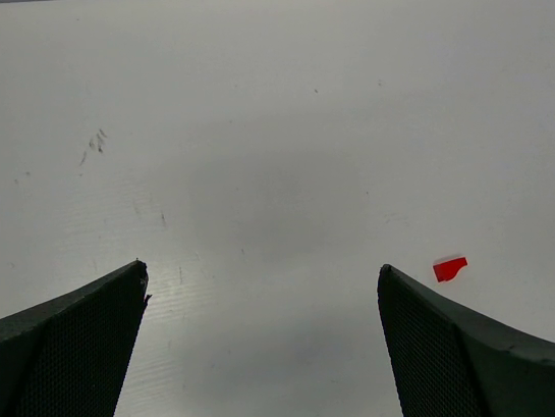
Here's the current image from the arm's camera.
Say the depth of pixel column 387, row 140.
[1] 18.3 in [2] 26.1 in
1
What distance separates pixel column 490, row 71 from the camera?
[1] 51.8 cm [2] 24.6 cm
1
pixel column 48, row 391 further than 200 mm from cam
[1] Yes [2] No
2
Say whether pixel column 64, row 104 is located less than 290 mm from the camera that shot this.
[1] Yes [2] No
2
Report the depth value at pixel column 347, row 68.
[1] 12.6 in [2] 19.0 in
2
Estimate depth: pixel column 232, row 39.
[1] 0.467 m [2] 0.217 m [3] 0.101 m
1
